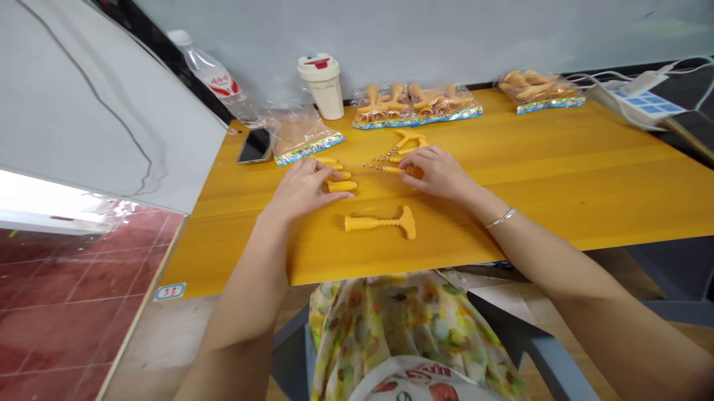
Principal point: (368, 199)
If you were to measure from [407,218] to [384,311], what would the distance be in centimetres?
26.0

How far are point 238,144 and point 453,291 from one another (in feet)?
2.252

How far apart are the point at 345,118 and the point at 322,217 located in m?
0.385

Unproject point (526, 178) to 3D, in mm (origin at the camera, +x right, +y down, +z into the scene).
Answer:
(297, -52, 331)

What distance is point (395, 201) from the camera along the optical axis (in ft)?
1.099

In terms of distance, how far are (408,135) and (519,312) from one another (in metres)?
1.128

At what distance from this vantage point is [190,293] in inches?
12.05

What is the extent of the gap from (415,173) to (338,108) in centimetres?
33.1

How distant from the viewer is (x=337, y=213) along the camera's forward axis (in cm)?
32.8

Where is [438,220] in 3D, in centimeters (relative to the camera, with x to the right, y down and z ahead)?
(12.5, 5.0, 30.8)

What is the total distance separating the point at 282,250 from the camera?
9.67 inches

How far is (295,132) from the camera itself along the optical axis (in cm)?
39.8

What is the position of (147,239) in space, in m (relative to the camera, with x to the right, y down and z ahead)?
(-1.785, 0.427, 1.432)

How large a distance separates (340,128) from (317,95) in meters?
0.102

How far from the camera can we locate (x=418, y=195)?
337 mm

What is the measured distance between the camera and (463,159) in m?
0.373

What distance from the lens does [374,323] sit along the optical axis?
0.337 m

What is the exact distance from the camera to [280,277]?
0.252m
